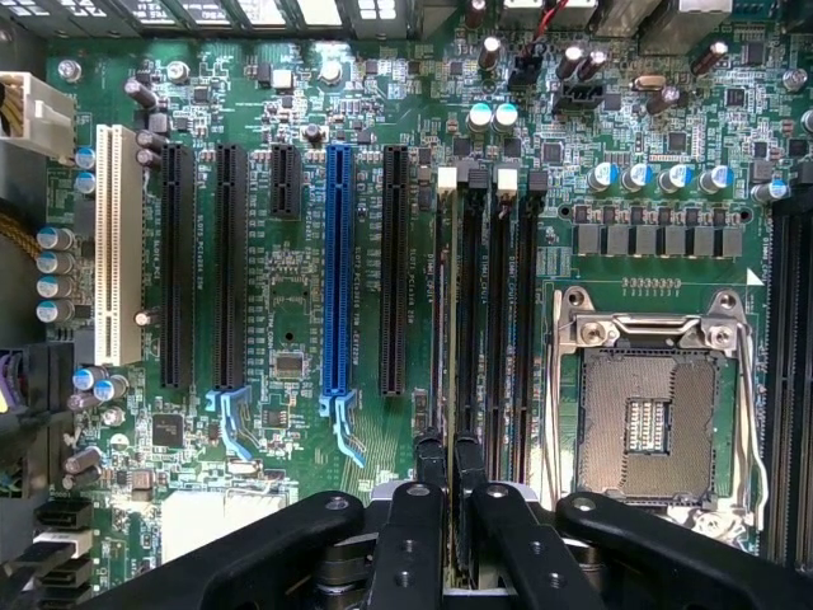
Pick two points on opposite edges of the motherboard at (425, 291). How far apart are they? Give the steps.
Physical span ≈ 27.2 cm
Endpoints: (40, 314), (770, 272)
Apparent span = √((770 − 40)² + (314 − 272)²) = 731 px
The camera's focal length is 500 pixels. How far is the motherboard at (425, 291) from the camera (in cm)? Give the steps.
Depth = focal length × physical span ÷ apparent span = 500 × 27.2 ÷ 731 = 18.6 cm
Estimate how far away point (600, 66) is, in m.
0.174
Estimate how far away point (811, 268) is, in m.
0.181
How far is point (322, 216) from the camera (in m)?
0.189
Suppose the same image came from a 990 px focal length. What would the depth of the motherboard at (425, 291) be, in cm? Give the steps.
Depth = focal length × physical span ÷ apparent span = 990 × 27.2 ÷ 731 = 36.8 cm
